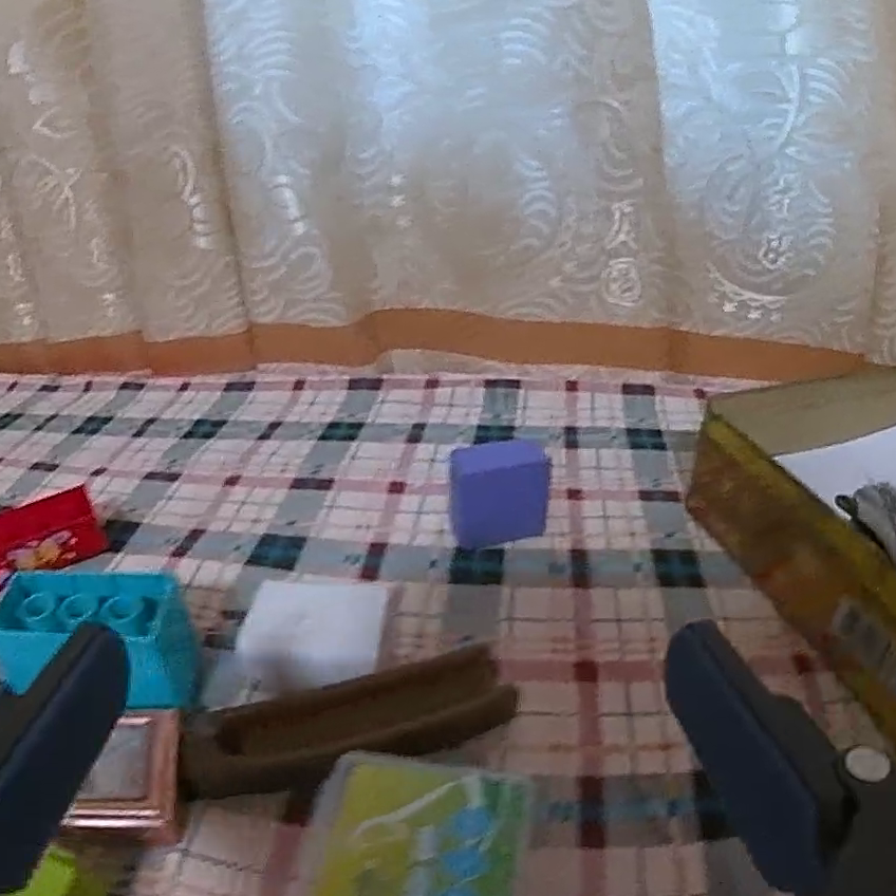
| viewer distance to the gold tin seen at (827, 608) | 7.4 in |
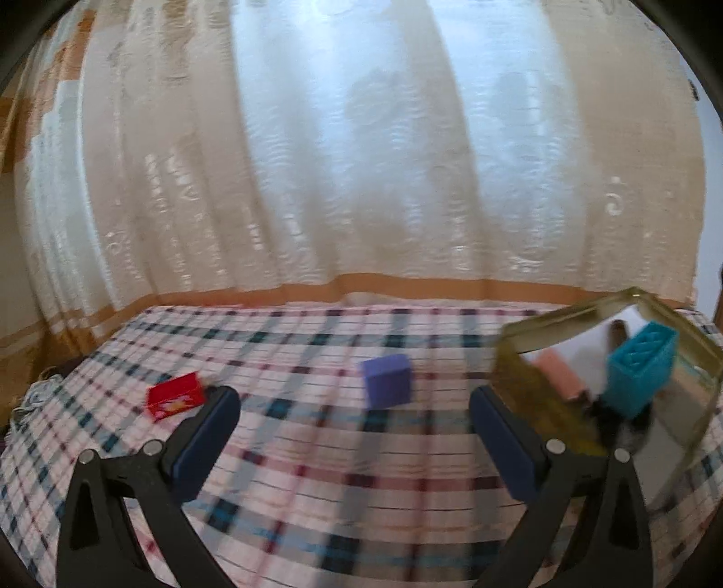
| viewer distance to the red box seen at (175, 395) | 8.5 in |
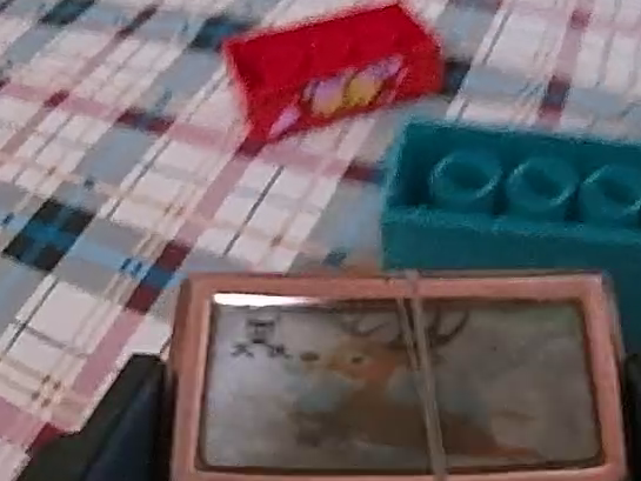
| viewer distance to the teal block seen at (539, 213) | 5.6 in |
